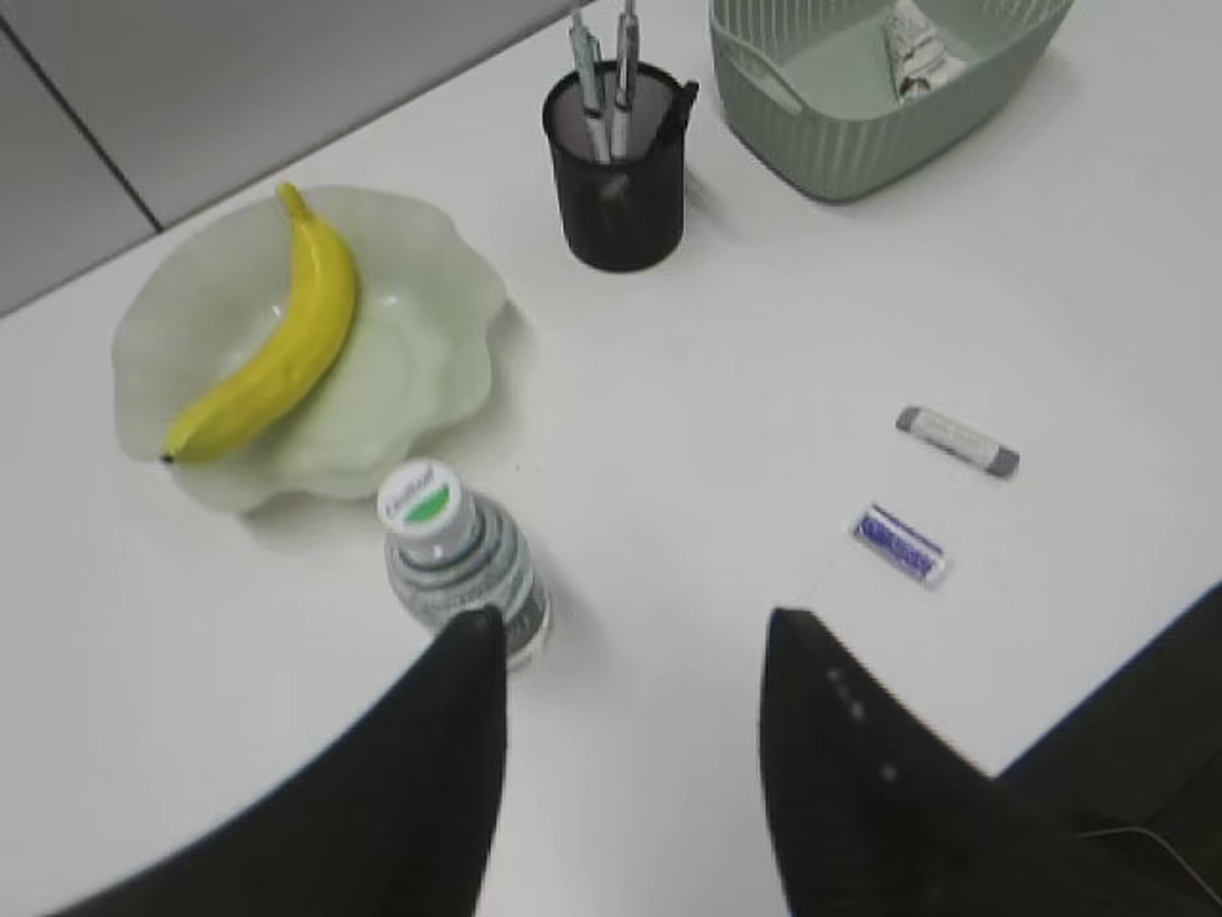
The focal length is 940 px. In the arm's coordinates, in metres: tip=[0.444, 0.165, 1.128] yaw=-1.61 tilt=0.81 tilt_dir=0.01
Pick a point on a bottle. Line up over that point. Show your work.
Bottle: pixel (455, 549)
Where the gripper would land: (656, 826)
Offset right in the picture ≈ -0.074 m
Offset up in the picture ≈ 0.088 m
Picture right, in the arm's axes = (cos(yaw), sin(yaw)) = (cos(-1.61), sin(-1.61)) = (-0.039, -0.999)
Picture up, in the arm's axes = (-sin(yaw), cos(yaw)) = (0.999, -0.039)
Move = offset right × picture right + offset up × picture up = -0.074 × (-0.039, -0.999) + 0.088 × (0.999, -0.039) = (0.091, 0.070) m
Target = tip + move = (0.444, 0.165) + (0.091, 0.070) = (0.535, 0.235) m
Length of the move = √(0.091² + 0.070²) = 0.115 m
Already lined up (within 0.02 m)? 0.115 ≥ 0.02, so no
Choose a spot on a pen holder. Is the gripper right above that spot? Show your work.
Pen holder: pixel (621, 209)
Where the gripper would land: (656, 826)
Offset right in the picture ≈ -0.017 m
Offset up in the picture ≈ 0.321 m
Picture right, in the arm's axes = (cos(yaw), sin(yaw)) = (cos(-1.61), sin(-1.61)) = (-0.039, -0.999)
Picture up, in the arm's axes = (-sin(yaw), cos(yaw)) = (0.999, -0.039)
Move = offset right × picture right + offset up × picture up = -0.017 × (-0.039, -0.999) + 0.321 × (0.999, -0.039) = (0.321, 0.004) m
Target = tip + move = (0.444, 0.165) + (0.321, 0.004) = (0.765, 0.169) m
Length of the move = √(0.321² + 0.004²) = 0.321 m
Lined up (within 0.02 m)? 0.321 ≥ 0.02, so no
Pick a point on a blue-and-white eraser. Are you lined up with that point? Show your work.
Blue-and-white eraser: pixel (892, 539)
Where the gripper would land: (656, 826)
Offset right in the picture ≈ 0.124 m
Offset up in the picture ≈ 0.138 m
Picture right, in the arm's axes = (cos(yaw), sin(yaw)) = (cos(-1.61), sin(-1.61)) = (-0.039, -0.999)
Picture up, in the arm's axes = (-sin(yaw), cos(yaw)) = (0.999, -0.039)
Move = offset right × picture right + offset up × picture up = 0.124 × (-0.039, -0.999) + 0.138 × (0.999, -0.039) = (0.133, -0.129) m
Target = tip + move = (0.444, 0.165) + (0.133, -0.129) = (0.577, 0.036) m
Length of the move = √(0.133² + (-0.129)²) = 0.185 m
Lined up (within 0.02 m)? 0.185 ≥ 0.02, so no
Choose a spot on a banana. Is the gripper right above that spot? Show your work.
Banana: pixel (277, 377)
Where the gripper would land: (656, 826)
Offset right in the picture ≈ -0.206 m
Offset up in the picture ≈ 0.223 m
Picture right, in the arm's axes = (cos(yaw), sin(yaw)) = (cos(-1.61), sin(-1.61)) = (-0.039, -0.999)
Picture up, in the arm's axes = (-sin(yaw), cos(yaw)) = (0.999, -0.039)
Move = offset right × picture right + offset up × picture up = -0.206 × (-0.039, -0.999) + 0.223 × (0.999, -0.039) = (0.231, 0.197) m
Target = tip + move = (0.444, 0.165) + (0.231, 0.197) = (0.675, 0.362) m
Length of the move = √(0.231² + 0.197²) = 0.304 m
Lined up (within 0.02 m)? 0.304 ≥ 0.02, so no
